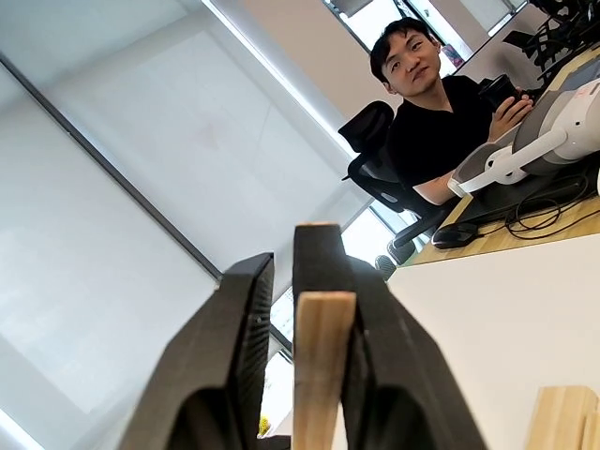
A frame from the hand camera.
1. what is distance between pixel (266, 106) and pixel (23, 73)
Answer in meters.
1.2
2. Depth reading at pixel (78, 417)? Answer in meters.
1.2
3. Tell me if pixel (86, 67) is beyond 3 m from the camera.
no
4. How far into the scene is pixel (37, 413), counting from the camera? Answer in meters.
1.2
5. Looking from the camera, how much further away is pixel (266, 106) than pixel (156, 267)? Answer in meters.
0.4
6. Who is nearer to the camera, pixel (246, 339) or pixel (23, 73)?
pixel (246, 339)
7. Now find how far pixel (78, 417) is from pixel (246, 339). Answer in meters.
1.6
